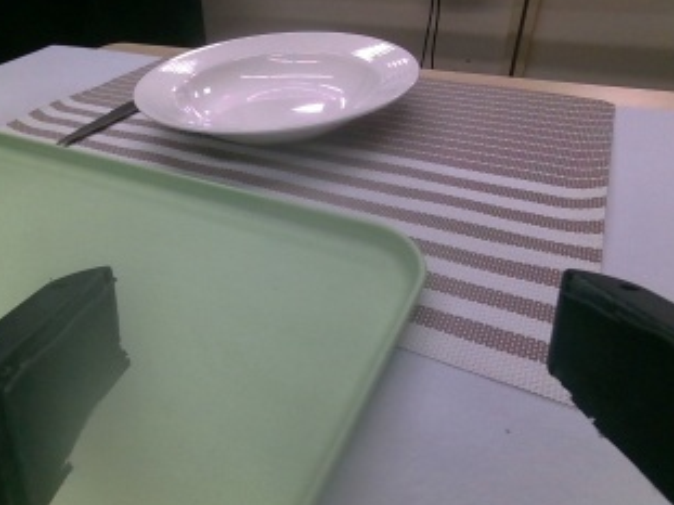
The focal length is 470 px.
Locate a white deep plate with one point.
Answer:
[276, 83]

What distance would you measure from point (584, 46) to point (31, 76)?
1.352 meters

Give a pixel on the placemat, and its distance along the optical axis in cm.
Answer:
(501, 159), 30.2 cm

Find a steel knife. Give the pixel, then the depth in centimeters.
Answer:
(96, 122), 36.9 centimeters

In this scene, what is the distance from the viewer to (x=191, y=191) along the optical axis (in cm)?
26.8

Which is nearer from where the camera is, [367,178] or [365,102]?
[367,178]

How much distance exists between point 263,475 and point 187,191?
0.174 m

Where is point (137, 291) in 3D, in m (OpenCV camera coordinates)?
(-0.093, 0.018, 0.211)

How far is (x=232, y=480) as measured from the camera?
146 mm

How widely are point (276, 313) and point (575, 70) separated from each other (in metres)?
1.453

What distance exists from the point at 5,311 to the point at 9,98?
33.1 cm

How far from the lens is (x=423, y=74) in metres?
0.419

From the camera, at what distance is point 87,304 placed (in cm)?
7.4

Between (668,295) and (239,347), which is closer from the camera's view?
(239,347)

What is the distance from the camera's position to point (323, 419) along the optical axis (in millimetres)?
163

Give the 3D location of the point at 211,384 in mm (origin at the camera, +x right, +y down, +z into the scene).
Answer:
(-47, 50, 173)

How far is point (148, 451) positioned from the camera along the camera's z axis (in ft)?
0.501

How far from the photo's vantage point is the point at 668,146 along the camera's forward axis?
1.024ft

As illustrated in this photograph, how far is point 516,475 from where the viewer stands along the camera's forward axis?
0.150 meters
